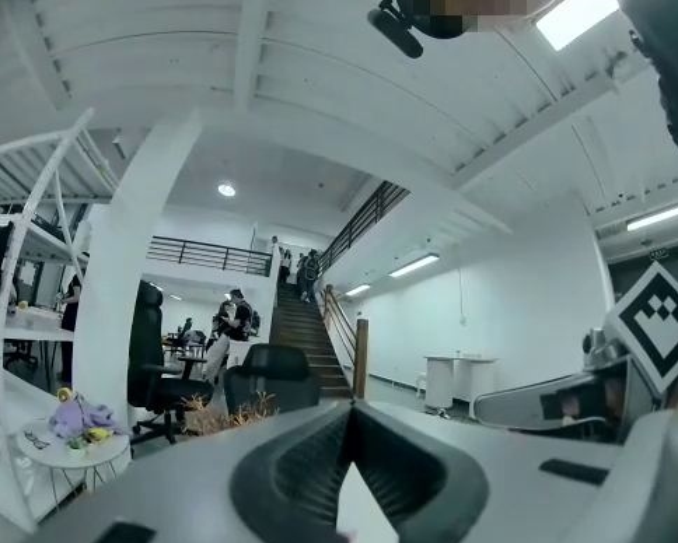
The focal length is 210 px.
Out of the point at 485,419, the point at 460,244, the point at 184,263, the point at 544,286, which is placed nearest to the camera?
the point at 485,419

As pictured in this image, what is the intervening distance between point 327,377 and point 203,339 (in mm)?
3311

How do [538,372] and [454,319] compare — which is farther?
[454,319]

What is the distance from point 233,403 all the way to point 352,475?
2.160 feet

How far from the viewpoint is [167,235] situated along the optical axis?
5393 millimetres

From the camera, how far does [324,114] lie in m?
1.50

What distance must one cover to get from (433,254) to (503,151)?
5.669ft

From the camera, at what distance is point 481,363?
1969 millimetres

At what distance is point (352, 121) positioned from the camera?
1.53m

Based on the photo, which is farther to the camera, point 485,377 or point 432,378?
point 432,378

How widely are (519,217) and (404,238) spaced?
158.7 centimetres

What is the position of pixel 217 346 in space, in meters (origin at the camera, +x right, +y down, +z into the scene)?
(-1.693, 0.994, 2.598)

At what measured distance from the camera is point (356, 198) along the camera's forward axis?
6.01 m

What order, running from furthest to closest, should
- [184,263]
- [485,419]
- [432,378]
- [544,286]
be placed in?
1. [184,263]
2. [432,378]
3. [544,286]
4. [485,419]

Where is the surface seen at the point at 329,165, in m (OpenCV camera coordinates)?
(-0.245, -2.688, 5.185)

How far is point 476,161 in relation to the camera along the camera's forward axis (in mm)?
1603

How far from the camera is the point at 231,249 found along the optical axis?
5.93m

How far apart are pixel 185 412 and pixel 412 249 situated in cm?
358.1

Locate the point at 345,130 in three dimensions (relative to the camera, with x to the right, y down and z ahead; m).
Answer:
(0.039, -1.118, 1.551)

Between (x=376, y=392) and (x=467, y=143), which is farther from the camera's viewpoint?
(x=376, y=392)

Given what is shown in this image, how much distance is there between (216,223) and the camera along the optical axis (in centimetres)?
614.9

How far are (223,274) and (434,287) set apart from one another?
5.36 meters

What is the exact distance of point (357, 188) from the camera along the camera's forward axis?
18.953 feet
